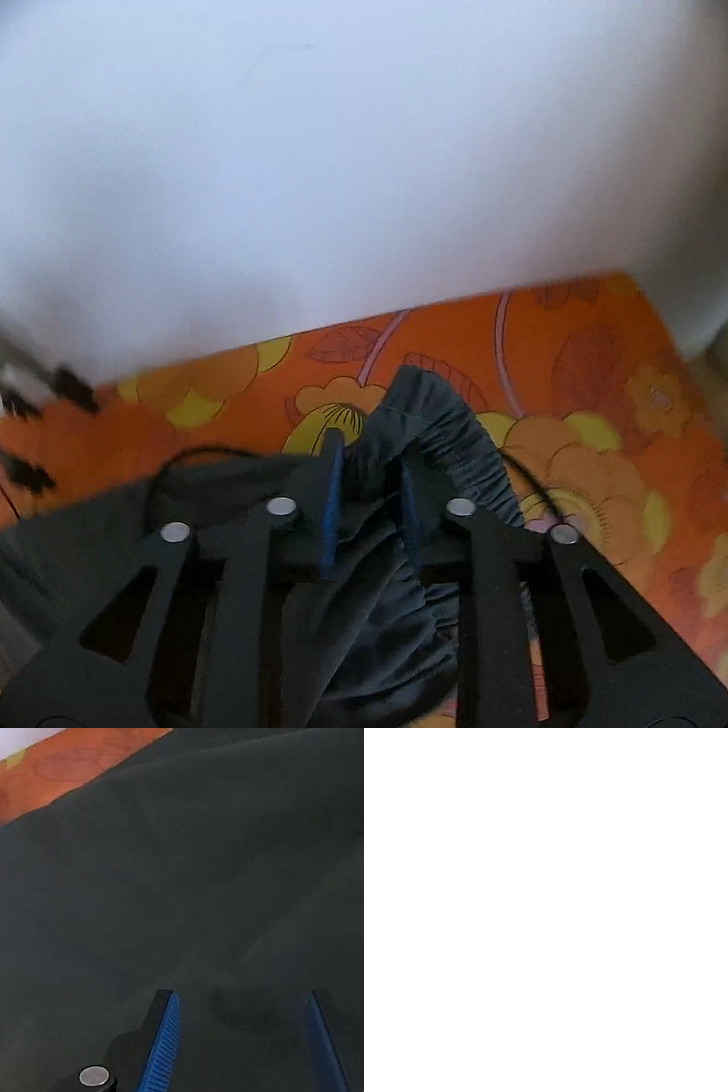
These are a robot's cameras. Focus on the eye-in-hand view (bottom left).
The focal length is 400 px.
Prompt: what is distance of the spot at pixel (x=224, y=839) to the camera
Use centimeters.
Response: 17.5 centimeters

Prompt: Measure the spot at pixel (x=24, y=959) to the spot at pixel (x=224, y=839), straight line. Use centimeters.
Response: 10.5 centimeters

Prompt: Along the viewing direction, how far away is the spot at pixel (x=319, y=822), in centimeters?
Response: 17.0 centimeters

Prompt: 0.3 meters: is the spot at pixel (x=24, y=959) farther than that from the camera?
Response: no

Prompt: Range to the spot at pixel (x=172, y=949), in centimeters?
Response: 15.5 centimeters

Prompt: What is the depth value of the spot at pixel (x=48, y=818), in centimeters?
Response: 20.7 centimeters

